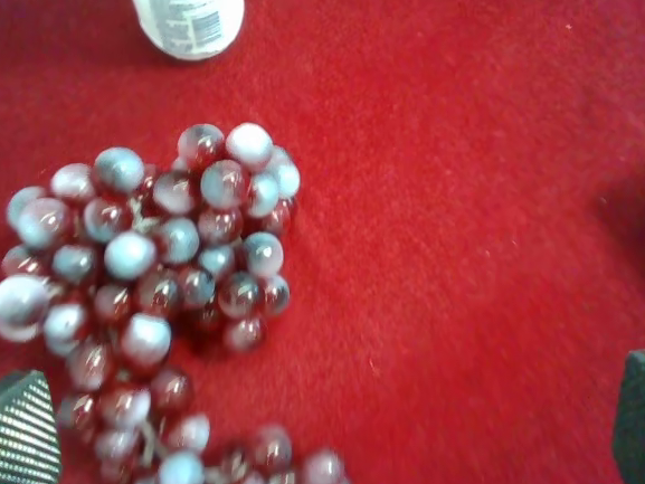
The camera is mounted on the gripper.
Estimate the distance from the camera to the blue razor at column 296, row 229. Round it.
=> Not visible.
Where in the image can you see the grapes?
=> column 155, row 273
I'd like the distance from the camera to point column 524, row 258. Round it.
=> 32 cm.
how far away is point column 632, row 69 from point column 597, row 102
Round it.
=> 3 cm.
